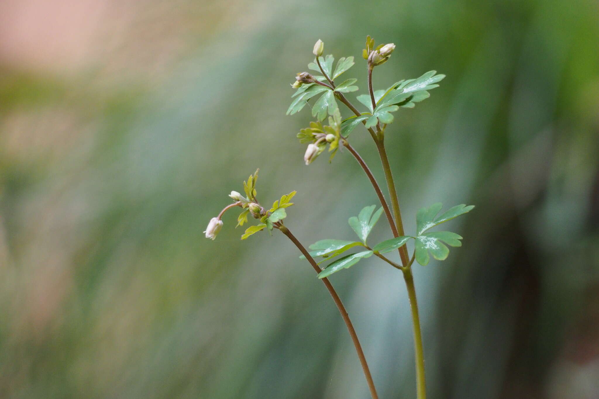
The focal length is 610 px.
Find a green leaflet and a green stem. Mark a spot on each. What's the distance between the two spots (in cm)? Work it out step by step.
Green leaflet: pixel (333, 249), depth ~ 16.8 cm
Green stem: pixel (392, 194), depth ~ 15.3 cm
Offset across the image ~ 2.0 cm
Depth offset = 16.8 - 15.3 = 1.5 cm
Straight-line distance = sqrt(offset across the image**2 + depth offset**2) = sqrt(2.0**2 + 1.5**2) = 2.5 cm
